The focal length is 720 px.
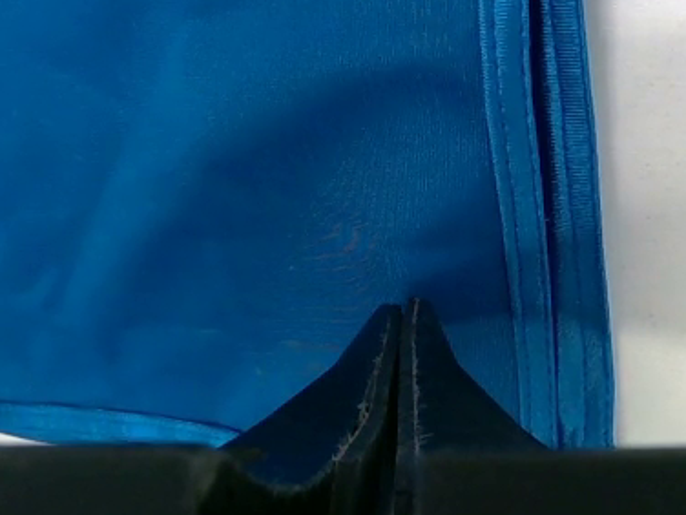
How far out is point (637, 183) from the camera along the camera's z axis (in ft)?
0.423

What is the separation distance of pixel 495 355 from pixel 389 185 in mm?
44

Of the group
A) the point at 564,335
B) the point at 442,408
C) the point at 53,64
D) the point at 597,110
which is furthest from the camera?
the point at 53,64

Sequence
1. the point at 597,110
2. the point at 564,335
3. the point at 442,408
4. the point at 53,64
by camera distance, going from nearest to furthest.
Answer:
1. the point at 442,408
2. the point at 597,110
3. the point at 564,335
4. the point at 53,64

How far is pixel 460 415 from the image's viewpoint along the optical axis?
0.283ft

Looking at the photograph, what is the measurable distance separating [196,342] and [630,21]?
0.436 ft

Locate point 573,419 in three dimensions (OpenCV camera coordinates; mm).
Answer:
(51, 36, 155)

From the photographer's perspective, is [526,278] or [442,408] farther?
[526,278]

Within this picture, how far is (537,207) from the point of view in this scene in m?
0.135

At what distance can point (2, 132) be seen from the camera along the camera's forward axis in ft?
0.606

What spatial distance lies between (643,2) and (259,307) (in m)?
0.111

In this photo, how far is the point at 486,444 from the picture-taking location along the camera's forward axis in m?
0.076

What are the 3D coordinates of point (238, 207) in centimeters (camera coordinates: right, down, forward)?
(-2.3, -1.1, 16.6)

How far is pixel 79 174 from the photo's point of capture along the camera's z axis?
18.2cm

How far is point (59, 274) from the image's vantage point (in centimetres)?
20.3

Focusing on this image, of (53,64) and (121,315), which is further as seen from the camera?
(121,315)

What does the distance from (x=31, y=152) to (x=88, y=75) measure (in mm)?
30

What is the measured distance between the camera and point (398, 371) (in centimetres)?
10.7

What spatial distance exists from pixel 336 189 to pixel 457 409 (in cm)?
7.5

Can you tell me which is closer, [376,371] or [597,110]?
[376,371]

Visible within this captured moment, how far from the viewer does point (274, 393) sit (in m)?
0.192

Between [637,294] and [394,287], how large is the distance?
5.2 centimetres

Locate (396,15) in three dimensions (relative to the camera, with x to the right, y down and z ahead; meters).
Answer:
(0.010, -0.044, 0.130)
